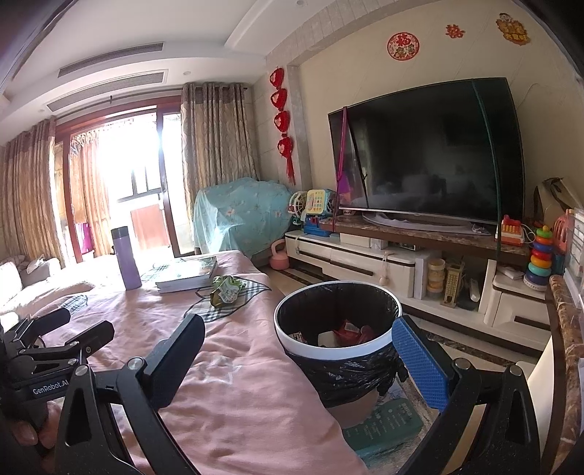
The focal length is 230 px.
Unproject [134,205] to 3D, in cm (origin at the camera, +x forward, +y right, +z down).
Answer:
(307.1, -277.9, -78.1)

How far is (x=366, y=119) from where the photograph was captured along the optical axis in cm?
117.5

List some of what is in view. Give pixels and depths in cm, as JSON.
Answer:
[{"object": "green mat", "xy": [387, 427], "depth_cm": 30.6}]

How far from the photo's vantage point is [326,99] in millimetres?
1586

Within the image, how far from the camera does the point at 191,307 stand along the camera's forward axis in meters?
0.441

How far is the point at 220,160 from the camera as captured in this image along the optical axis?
2458 mm

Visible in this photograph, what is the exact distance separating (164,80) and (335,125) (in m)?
2.113

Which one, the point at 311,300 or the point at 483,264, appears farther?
the point at 483,264

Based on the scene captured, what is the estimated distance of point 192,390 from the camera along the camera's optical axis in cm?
21.9

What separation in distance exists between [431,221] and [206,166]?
2.387 m

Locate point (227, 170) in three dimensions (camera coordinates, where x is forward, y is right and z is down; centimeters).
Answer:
(256.5, -85.0, -98.6)

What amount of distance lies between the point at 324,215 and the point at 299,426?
60.42 inches

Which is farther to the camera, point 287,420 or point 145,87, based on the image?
point 145,87

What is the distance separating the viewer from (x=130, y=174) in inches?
114.43

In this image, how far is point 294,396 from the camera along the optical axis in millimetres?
210

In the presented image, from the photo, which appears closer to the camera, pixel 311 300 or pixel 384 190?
pixel 311 300

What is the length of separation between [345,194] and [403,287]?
2.572ft

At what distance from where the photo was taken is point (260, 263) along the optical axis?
1.949 meters
